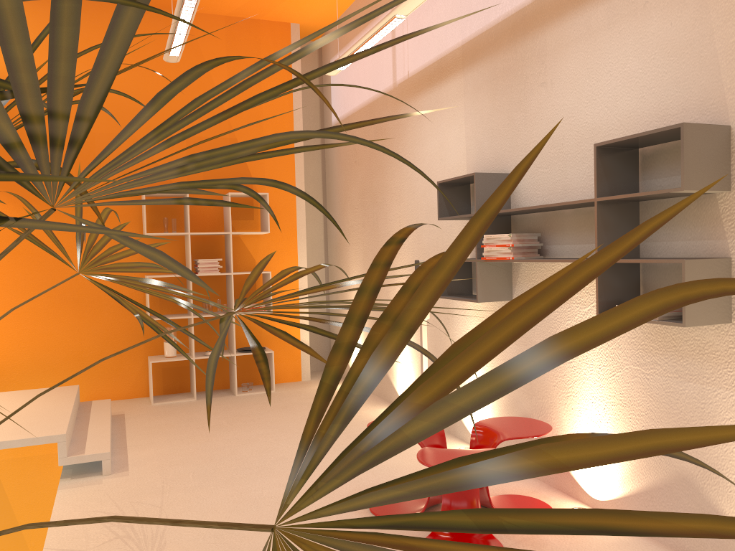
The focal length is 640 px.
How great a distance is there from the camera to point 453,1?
4.48m

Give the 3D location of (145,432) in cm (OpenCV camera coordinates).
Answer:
(-177, 125, 506)

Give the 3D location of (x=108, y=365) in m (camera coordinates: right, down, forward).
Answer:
(-2.53, 0.88, 6.20)

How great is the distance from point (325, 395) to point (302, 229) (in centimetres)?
623

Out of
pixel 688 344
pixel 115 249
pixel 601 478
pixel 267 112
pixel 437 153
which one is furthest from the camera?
pixel 267 112

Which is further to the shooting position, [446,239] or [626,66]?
[446,239]

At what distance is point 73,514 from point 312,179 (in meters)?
4.75

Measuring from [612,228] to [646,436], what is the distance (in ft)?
8.22

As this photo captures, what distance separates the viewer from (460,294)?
4.36 meters

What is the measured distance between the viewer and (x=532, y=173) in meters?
3.73

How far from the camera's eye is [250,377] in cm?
672

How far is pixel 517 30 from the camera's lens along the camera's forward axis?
3810 mm

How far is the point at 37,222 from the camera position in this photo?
0.81 meters

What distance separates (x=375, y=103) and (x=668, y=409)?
12.9ft

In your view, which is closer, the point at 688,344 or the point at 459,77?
the point at 688,344

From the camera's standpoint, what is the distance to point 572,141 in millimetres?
3397

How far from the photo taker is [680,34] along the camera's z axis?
273cm

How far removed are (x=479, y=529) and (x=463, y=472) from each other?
56 mm

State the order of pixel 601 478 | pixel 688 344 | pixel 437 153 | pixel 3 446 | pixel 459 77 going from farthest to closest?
pixel 437 153
pixel 459 77
pixel 3 446
pixel 601 478
pixel 688 344

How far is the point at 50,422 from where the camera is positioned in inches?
168

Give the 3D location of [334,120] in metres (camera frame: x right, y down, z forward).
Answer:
(-0.36, -1.69, 6.95)

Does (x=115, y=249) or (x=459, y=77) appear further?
(x=459, y=77)

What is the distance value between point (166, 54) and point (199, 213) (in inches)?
86.7
